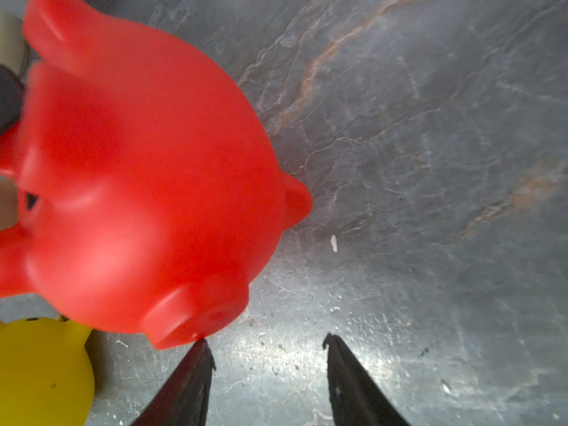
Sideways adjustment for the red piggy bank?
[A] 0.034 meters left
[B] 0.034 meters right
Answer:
[A] 0.034 meters left
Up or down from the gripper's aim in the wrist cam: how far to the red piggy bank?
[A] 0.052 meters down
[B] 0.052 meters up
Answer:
[B] 0.052 meters up
